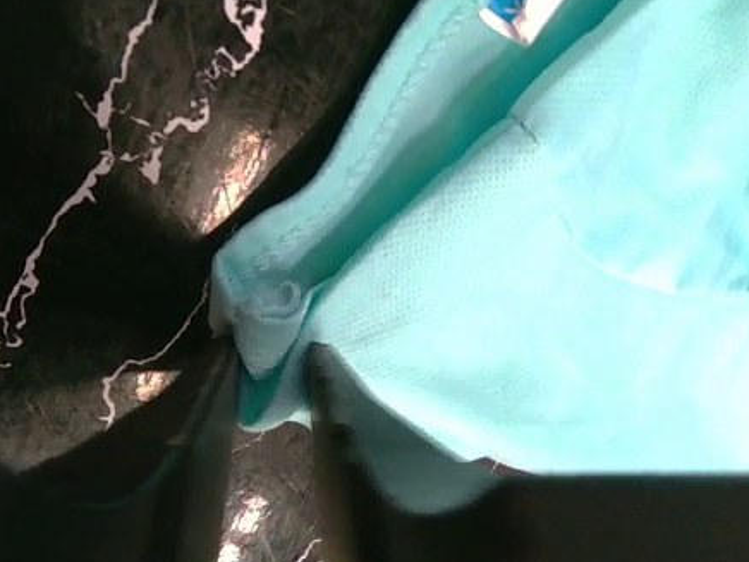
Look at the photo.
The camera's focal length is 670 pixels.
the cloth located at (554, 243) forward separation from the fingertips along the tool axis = 0.044 m
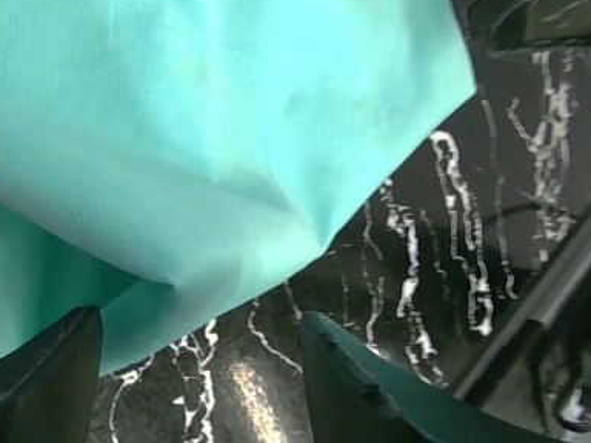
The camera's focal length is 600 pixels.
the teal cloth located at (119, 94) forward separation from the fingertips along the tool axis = 0.069 m
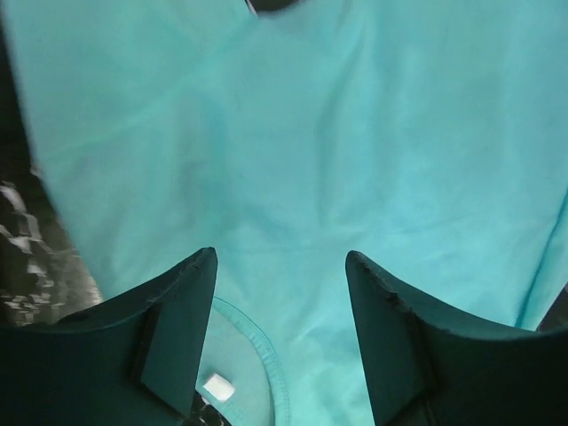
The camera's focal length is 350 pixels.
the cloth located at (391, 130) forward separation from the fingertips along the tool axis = 0.187 m
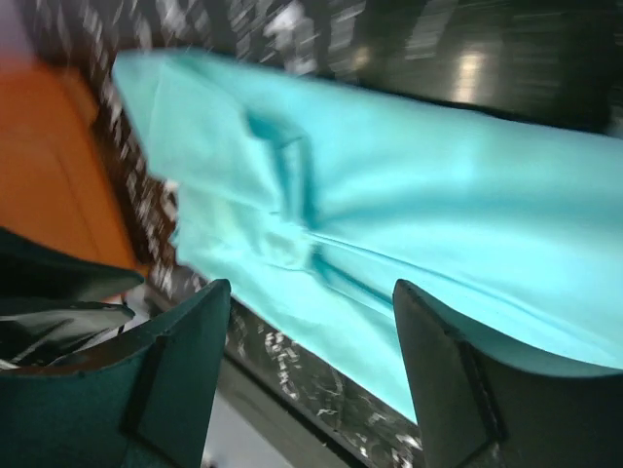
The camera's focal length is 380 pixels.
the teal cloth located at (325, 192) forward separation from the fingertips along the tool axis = 0.103 m
